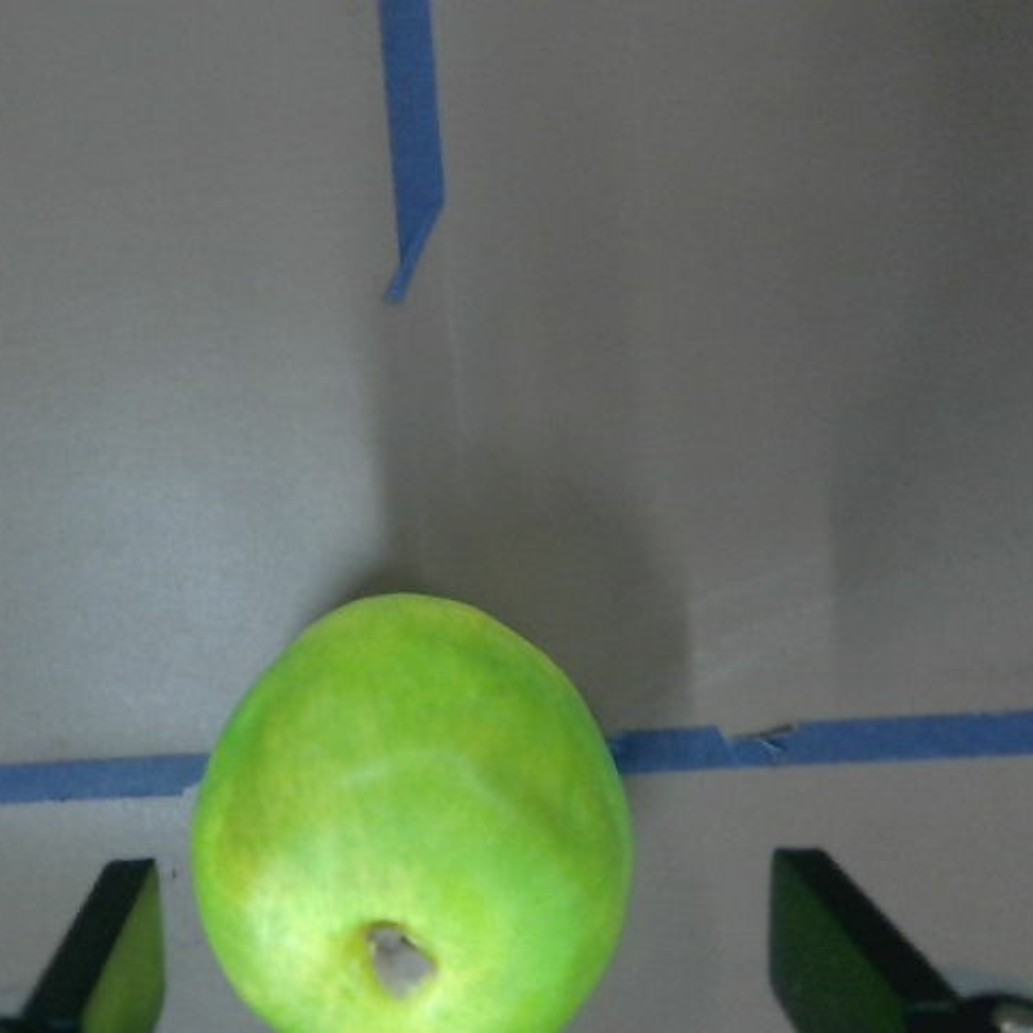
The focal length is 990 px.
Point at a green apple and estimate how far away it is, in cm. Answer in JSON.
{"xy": [412, 848], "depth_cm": 15.5}
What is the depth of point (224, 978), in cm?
23.1
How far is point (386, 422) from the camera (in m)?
0.203
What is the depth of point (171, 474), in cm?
20.9
